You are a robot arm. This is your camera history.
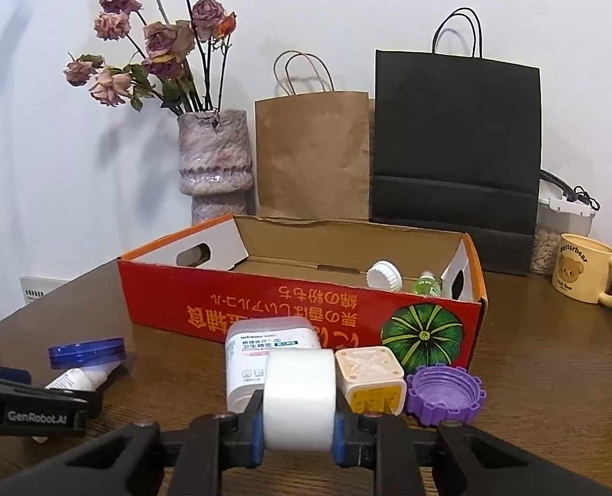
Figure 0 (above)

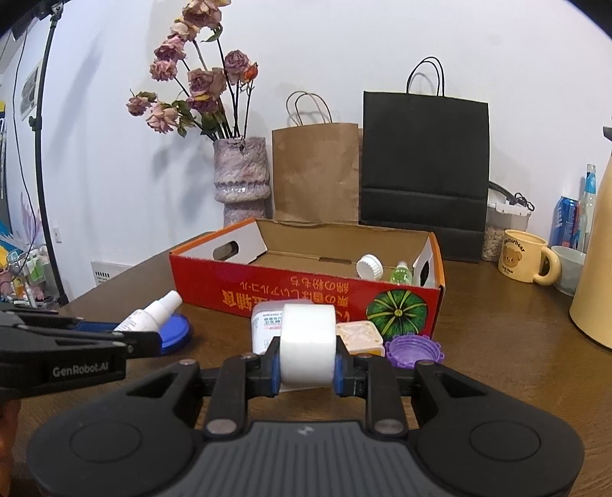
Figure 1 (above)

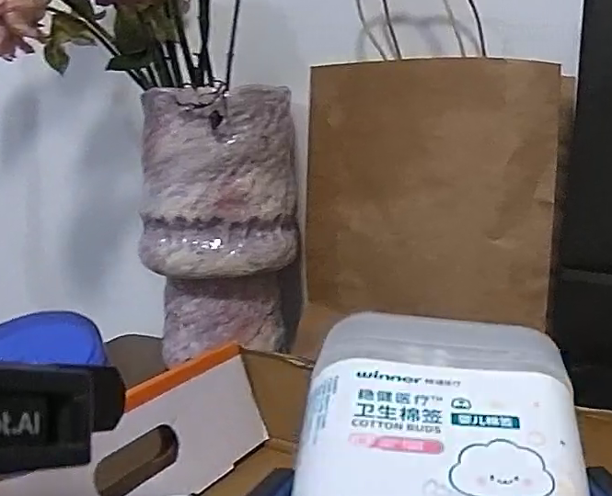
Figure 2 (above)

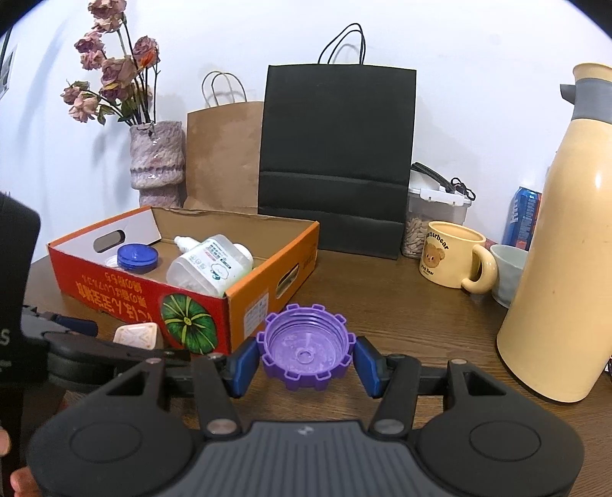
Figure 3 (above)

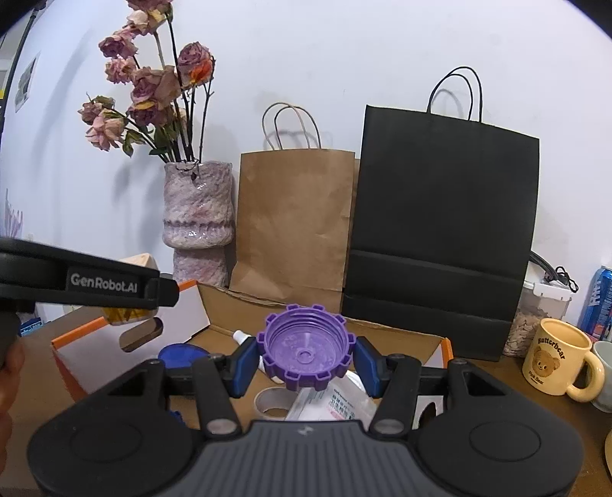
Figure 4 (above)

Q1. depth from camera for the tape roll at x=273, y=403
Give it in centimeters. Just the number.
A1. 24.6

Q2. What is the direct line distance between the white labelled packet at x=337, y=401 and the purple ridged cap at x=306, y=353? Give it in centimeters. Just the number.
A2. 7.2

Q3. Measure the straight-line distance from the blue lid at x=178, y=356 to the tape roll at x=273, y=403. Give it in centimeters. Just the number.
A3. 11.3

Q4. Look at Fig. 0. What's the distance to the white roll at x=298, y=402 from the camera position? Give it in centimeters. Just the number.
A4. 10.8

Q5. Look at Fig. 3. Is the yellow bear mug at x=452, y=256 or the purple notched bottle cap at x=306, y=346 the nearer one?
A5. purple notched bottle cap

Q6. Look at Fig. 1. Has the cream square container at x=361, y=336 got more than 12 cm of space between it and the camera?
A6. yes

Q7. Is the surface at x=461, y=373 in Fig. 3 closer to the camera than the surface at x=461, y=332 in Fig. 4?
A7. yes

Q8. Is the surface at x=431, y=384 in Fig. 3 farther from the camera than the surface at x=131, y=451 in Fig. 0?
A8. yes

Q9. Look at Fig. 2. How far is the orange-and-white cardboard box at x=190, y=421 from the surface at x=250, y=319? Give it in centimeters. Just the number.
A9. 17.4

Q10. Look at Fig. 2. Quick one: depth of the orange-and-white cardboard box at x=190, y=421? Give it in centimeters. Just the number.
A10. 38.8

